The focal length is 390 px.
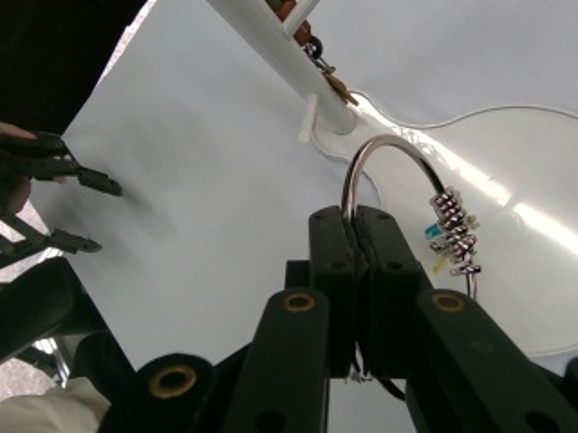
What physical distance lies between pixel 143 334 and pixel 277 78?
0.922 ft

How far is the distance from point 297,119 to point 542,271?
0.226 meters

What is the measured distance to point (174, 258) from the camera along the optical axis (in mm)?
393

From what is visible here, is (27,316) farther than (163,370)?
Yes

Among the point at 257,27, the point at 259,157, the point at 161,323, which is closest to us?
the point at 257,27

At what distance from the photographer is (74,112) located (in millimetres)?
1257

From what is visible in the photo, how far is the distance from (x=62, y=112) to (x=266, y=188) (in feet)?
3.736

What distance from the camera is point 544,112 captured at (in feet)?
0.829

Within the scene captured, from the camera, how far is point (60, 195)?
19.05 inches

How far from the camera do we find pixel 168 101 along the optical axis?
16.75 inches

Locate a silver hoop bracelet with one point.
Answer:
[385,157]

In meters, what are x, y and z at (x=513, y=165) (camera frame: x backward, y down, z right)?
(-0.257, -0.035, 0.154)

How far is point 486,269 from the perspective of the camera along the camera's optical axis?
25.4cm

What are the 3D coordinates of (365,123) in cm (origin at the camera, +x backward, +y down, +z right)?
(-31.1, -7.4, 6.2)

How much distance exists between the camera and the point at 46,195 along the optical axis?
496mm

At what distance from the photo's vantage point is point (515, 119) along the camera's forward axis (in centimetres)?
26.0

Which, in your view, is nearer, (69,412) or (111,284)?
(111,284)

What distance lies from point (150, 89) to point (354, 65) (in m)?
0.235
